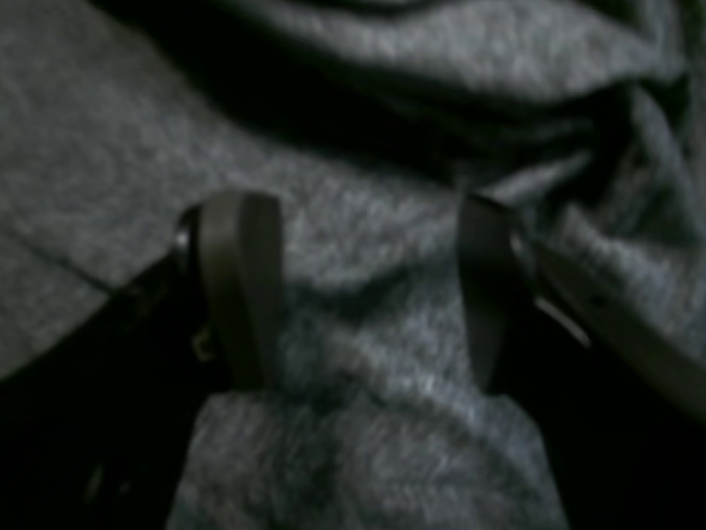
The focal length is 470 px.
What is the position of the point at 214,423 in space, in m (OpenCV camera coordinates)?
(-0.038, 0.043, 0.130)

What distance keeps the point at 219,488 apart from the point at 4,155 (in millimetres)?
125

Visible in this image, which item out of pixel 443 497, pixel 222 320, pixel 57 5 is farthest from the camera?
pixel 57 5

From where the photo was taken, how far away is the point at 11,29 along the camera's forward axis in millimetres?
162

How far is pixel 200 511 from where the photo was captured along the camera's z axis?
0.409 feet

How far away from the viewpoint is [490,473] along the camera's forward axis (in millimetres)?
124

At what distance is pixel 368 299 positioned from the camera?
0.428 feet

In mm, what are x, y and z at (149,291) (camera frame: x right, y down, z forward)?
(-34, 5, 80)

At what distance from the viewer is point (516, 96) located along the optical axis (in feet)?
0.43

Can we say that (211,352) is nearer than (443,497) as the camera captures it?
Yes

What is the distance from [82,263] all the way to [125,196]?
2.6 centimetres

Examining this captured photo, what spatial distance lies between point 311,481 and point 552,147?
112mm

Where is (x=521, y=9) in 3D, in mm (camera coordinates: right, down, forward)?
(50, -76, 137)

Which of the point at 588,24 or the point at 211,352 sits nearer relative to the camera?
the point at 211,352

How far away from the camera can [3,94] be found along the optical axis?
0.16m

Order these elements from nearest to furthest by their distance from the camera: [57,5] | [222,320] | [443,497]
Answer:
[222,320] < [443,497] < [57,5]

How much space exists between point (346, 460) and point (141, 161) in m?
0.11

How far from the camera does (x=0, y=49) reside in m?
0.16

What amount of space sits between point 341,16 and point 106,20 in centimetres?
8.4

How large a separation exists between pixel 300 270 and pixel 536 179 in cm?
7.0

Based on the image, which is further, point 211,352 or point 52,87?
point 52,87

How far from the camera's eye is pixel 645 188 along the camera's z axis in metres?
0.13

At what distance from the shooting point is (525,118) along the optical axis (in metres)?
0.13
